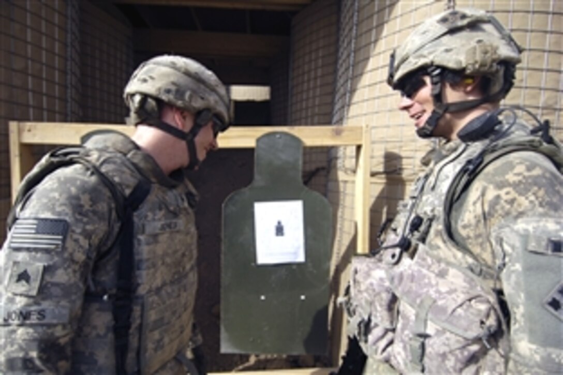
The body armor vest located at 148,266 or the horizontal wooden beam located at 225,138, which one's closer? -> the body armor vest
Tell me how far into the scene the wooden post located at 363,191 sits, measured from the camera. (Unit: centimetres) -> around 196.3 cm
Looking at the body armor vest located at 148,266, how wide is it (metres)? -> around 0.480 m
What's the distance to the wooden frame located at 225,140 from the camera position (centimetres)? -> around 193.9 cm
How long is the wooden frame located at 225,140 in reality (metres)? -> around 1.400 m
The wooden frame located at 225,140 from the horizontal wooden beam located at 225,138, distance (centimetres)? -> around 0.9 cm
